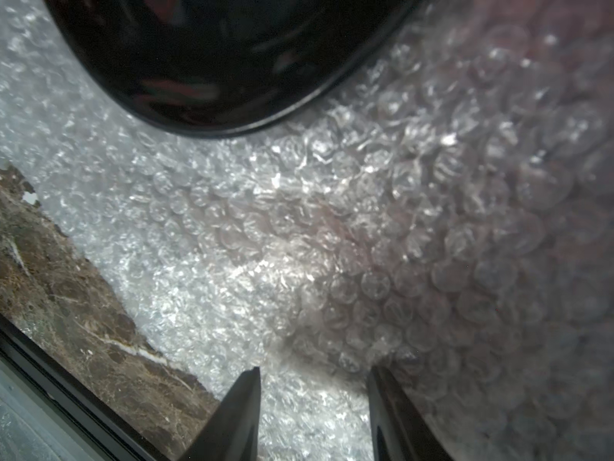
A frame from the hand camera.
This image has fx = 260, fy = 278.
**Quick one: lateral offset from the jaws to the bubble wrap seen at (443, 229)? Round it. Reply in plain English.**
Close to 4 centimetres to the right.

**Forward gap along the gripper's pointing direction between gripper tips and the black plate seen at (139, 42)? Round it. Reply in plain English.**
About 4 centimetres.

**what sideways move puts the gripper in line with the black plate seen at (139, 42)? Round it. Reply in plain English.**
I'd say 6 centimetres to the left.

